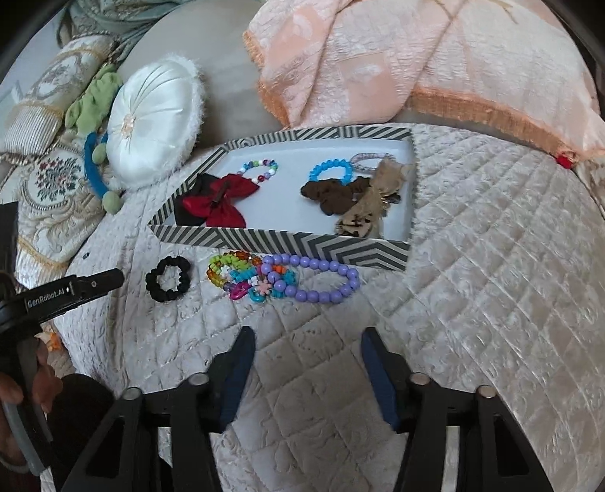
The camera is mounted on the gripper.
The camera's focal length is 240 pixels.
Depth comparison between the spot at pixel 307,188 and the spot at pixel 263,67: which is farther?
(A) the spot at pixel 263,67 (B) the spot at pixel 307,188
(A) the spot at pixel 263,67
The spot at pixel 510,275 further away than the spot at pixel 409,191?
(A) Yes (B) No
(B) No
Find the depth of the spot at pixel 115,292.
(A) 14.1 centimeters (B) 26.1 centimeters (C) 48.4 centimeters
(B) 26.1 centimeters
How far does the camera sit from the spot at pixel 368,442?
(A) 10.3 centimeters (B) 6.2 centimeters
(A) 10.3 centimeters
